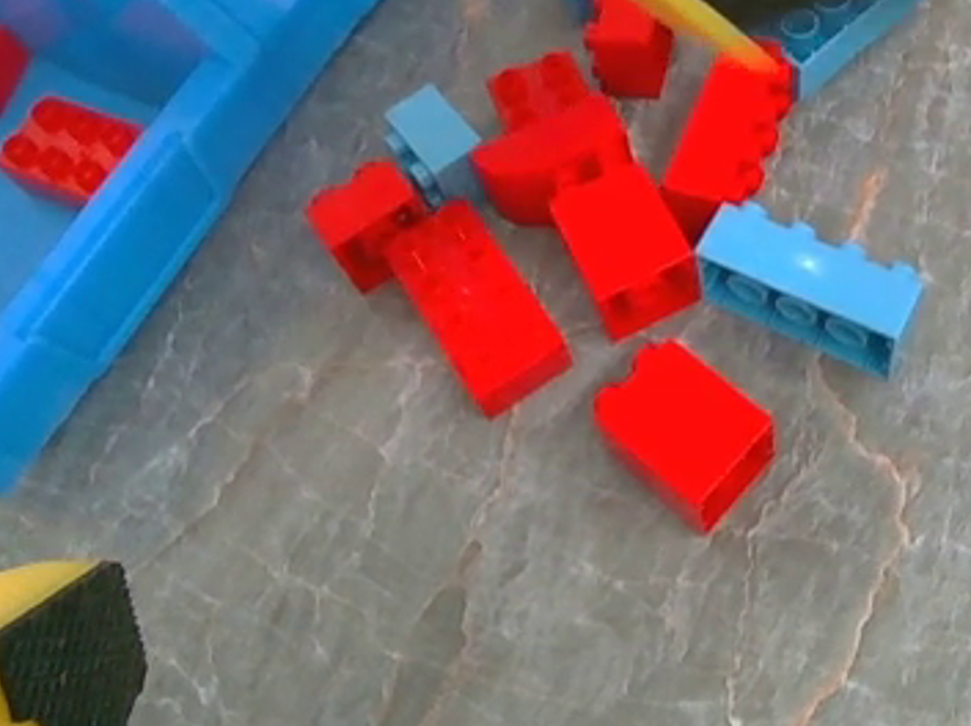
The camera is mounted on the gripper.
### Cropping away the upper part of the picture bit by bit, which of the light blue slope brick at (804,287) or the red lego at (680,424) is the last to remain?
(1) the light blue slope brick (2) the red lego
2

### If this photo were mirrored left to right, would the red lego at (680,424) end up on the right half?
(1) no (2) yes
1

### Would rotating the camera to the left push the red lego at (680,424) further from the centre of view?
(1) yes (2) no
1

